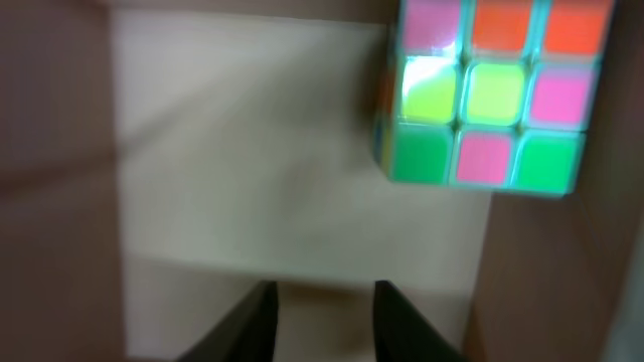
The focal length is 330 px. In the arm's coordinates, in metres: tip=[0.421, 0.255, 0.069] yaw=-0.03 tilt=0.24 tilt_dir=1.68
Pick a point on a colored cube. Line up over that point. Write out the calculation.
Colored cube: pixel (430, 78)
Spot straight below the gripper: (324, 222)
Offset right in the image ≈ 0.032 m
Offset up in the image ≈ 0.064 m
Image right, in the arm's axes = (cos(yaw), sin(yaw)) = (cos(-0.03), sin(-0.03)) = (1.000, -0.030)
Image up, in the arm's axes = (-sin(yaw), cos(yaw)) = (0.030, 1.000)
Move = offset right × image right + offset up × image up = 0.032 × (1.000, -0.030) + 0.064 × (0.030, 1.000) = (0.034, 0.063) m
New position = tip + move = (0.421, 0.255) + (0.034, 0.063) = (0.455, 0.318) m
Distance to move = √(0.034² + 0.063²) = 0.072 m
Lined up before moving (within 0.02 m)? 0.072 ≥ 0.02, so no
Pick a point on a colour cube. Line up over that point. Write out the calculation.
Colour cube: pixel (490, 81)
Spot straight below the gripper: (324, 222)
Offset right in the image ≈ 0.049 m
Offset up in the image ≈ 0.063 m
Image right, in the arm's axes = (cos(yaw), sin(yaw)) = (cos(-0.03), sin(-0.03)) = (1.000, -0.030)
Image up, in the arm's axes = (-sin(yaw), cos(yaw)) = (0.030, 1.000)
Move = offset right × image right + offset up × image up = 0.049 × (1.000, -0.030) + 0.063 × (0.030, 1.000) = (0.051, 0.062) m
New position = tip + move = (0.421, 0.255) + (0.051, 0.062) = (0.472, 0.317) m
Distance to move = √(0.051² + 0.062²) = 0.080 m
Lined up before moving (within 0.02 m)? 0.080 ≥ 0.02, so no
